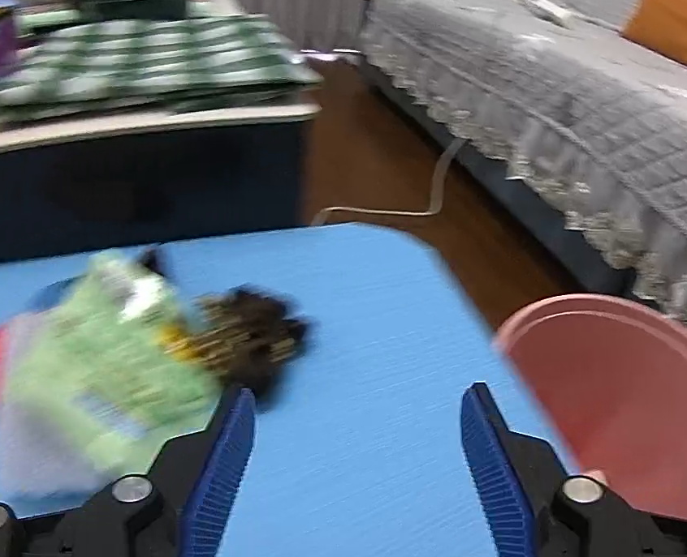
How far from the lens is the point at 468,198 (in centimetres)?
112.5

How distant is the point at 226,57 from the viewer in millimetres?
382

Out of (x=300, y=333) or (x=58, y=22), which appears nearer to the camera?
(x=300, y=333)

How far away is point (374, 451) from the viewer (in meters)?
0.252

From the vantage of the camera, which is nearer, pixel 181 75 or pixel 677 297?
pixel 181 75

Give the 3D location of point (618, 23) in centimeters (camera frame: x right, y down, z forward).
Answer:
(86.0, -80.4, 125.0)

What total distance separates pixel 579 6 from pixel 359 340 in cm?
165.9

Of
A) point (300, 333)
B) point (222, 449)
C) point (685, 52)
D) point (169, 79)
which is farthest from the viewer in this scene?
point (685, 52)

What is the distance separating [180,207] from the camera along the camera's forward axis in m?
0.361

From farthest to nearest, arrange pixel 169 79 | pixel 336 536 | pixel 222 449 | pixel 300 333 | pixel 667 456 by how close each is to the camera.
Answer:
1. pixel 667 456
2. pixel 169 79
3. pixel 300 333
4. pixel 336 536
5. pixel 222 449

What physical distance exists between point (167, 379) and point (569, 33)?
112.3cm

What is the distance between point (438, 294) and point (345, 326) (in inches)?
3.06

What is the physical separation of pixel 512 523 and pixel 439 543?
6.31 inches

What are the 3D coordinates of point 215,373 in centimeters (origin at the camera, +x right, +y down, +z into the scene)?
(-7.0, 5.2, 26.3)

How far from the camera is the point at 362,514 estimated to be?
222mm

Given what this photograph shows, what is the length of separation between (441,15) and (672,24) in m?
0.618

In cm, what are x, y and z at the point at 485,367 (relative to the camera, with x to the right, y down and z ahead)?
(8.9, 5.7, 30.4)

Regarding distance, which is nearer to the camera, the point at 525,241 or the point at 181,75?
the point at 181,75

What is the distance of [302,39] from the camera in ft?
6.778

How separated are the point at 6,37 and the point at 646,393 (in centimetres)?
75.5

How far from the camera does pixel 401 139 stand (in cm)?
137.5

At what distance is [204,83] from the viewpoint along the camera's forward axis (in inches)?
12.87

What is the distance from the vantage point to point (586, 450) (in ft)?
1.613
